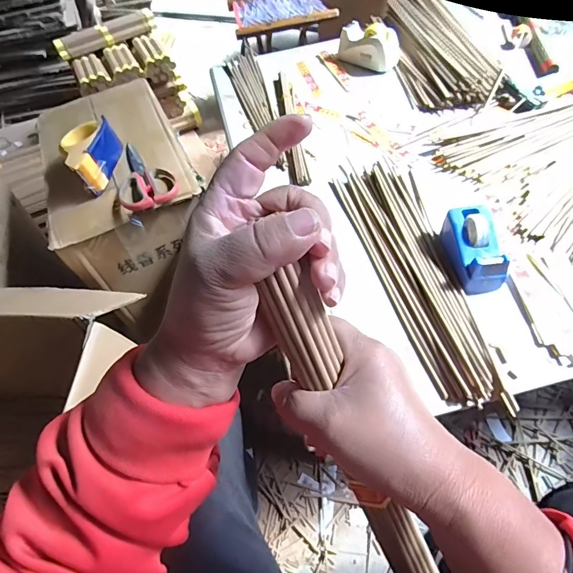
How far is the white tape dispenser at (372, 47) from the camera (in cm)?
78.5
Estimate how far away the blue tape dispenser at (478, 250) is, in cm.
48.9
